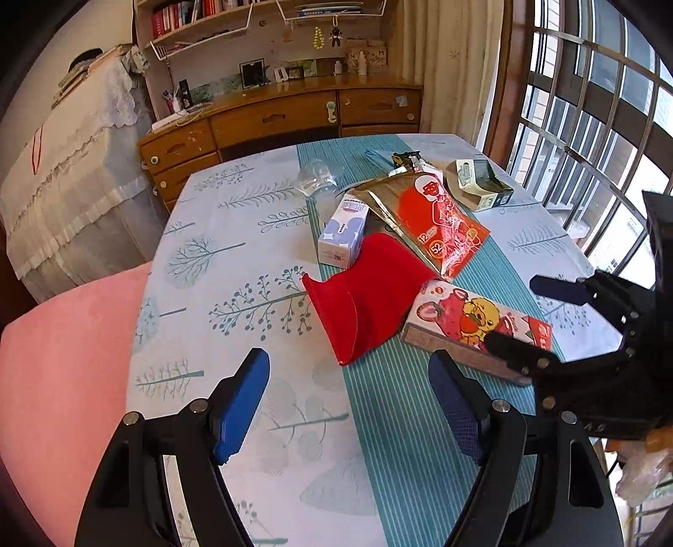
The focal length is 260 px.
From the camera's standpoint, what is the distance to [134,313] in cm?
42.1

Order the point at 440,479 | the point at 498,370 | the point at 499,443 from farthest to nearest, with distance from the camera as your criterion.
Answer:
the point at 498,370 > the point at 440,479 > the point at 499,443

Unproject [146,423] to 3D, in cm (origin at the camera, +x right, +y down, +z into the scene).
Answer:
(-7.2, 5.0, 6.2)

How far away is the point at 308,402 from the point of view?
0.199 m

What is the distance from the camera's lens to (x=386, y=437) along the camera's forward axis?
0.177 m

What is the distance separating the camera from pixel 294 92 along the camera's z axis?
746mm

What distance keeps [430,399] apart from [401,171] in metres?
0.300

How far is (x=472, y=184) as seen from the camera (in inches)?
13.85

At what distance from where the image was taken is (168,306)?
264 mm

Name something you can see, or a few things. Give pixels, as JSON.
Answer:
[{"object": "clear plastic cup", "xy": [318, 177]}]

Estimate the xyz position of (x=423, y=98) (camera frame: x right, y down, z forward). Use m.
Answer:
(0.320, -0.769, 0.814)

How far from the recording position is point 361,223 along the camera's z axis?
0.918ft

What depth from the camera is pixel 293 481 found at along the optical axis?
156mm

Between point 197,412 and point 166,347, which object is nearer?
point 197,412

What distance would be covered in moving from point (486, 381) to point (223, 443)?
215mm

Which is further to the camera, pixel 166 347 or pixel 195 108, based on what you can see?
pixel 195 108

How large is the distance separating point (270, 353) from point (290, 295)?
0.067m

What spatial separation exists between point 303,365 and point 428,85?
1060mm
